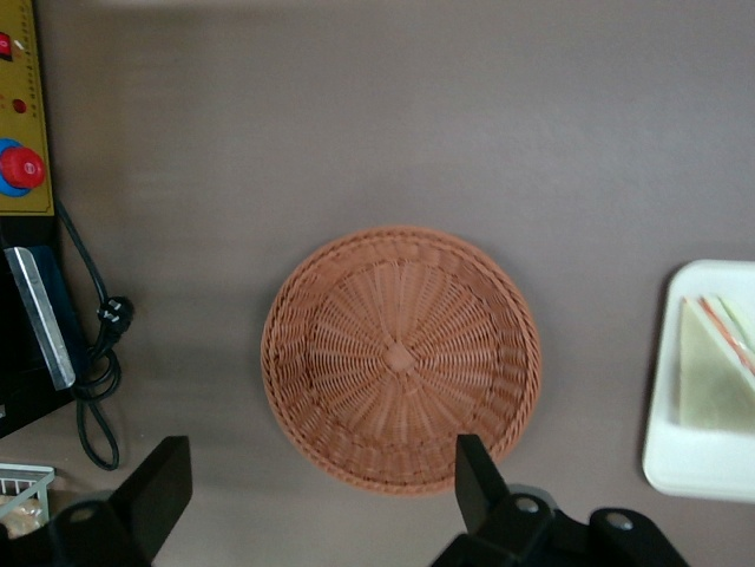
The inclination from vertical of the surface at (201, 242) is 90°.
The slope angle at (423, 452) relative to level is 44°.
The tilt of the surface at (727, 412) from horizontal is 1°.
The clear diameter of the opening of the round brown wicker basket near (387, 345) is 0.272m.
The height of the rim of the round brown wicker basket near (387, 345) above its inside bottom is 0.040m.
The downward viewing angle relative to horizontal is 80°.
